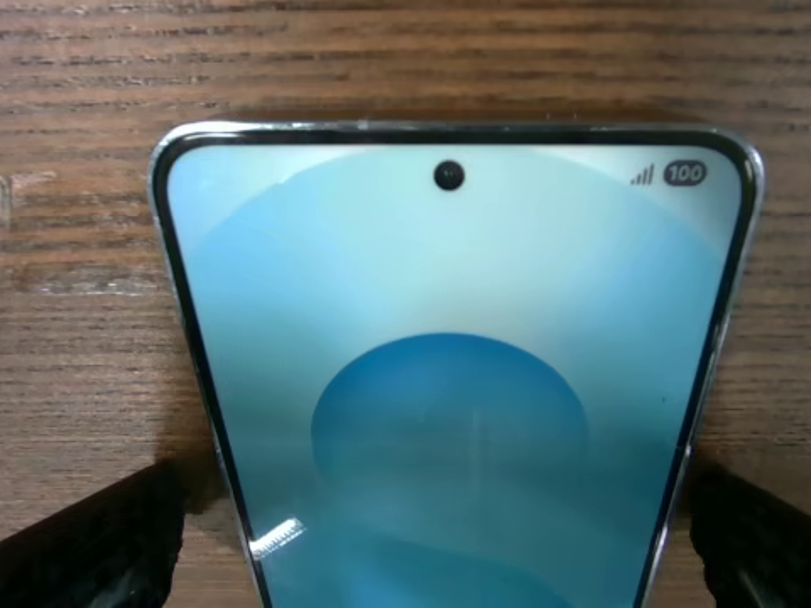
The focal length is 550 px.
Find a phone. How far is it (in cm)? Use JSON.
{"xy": [455, 281], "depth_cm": 6.8}
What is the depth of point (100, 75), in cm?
6.5
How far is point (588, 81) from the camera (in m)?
0.065
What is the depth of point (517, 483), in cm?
8.5
